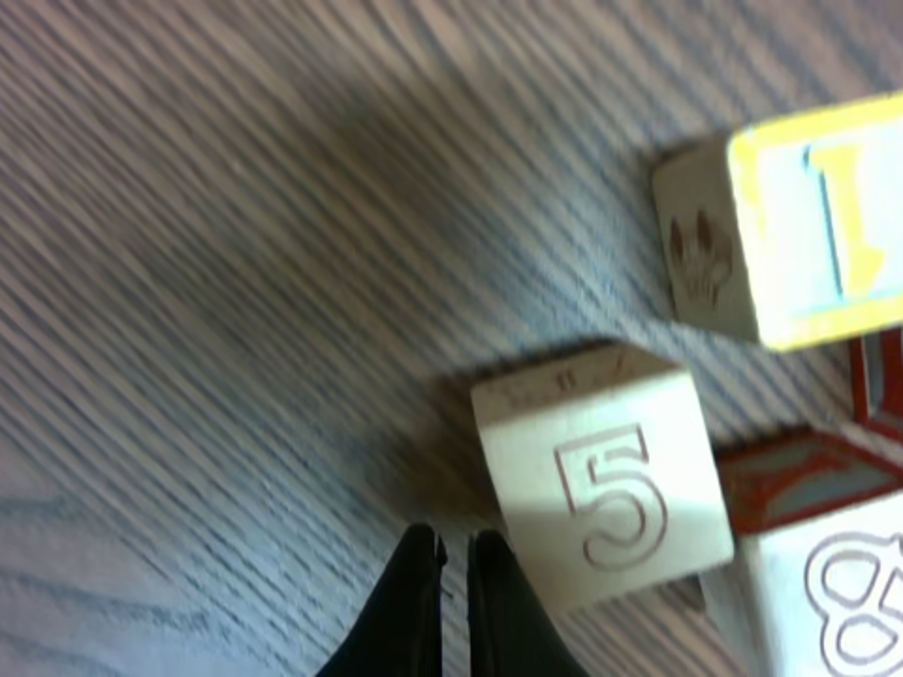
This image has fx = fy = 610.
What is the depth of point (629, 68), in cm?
10.6
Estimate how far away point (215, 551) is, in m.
0.114
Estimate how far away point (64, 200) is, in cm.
10.5
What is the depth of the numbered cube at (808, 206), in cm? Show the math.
Actual size ≈ 3.0 cm
Endpoints: (790, 117), (836, 338)
Size in pixels = sqrt((836 - 790)^2 + (338 - 117)^2) = 226 px
Distance from the camera = focal length * actual size / size in pixels = 610 * 3.0 / 226 = 8.1 cm
